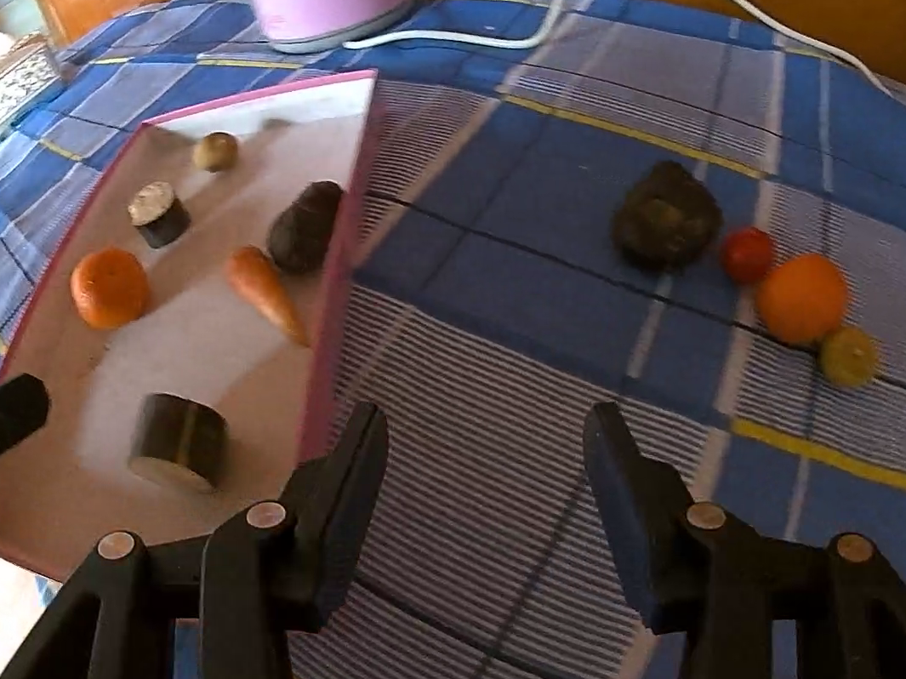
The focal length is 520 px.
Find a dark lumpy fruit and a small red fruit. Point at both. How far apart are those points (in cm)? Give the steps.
Dark lumpy fruit: pixel (299, 236), depth: about 21.1 cm
Small red fruit: pixel (749, 251), depth: about 20.7 cm
Offset in the image plane: about 19.3 cm
Depth offset = 21.1 - 20.7 = 0.4 cm
Total distance = sqrt(offset in the image plane^2 + depth offset^2) = sqrt(19.3^2 + 0.4^2) = 19.3 cm
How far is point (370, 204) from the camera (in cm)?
26.2
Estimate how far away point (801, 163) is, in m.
0.266
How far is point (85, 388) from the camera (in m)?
0.199
